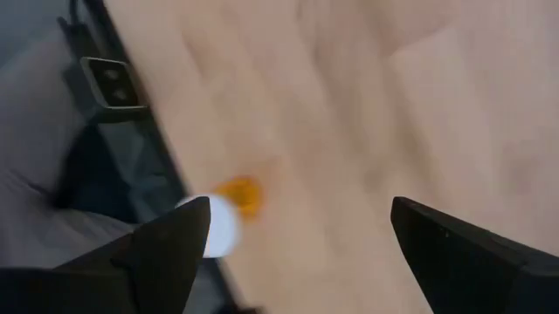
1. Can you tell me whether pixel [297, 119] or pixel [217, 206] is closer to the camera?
Pixel [217, 206].
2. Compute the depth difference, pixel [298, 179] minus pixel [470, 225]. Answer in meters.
0.155 m.
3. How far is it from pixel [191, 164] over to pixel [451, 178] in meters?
0.211 m.
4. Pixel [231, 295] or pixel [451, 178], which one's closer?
Pixel [451, 178].
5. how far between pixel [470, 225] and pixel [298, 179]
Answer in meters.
0.159 m.
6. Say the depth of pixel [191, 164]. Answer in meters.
0.256 m.
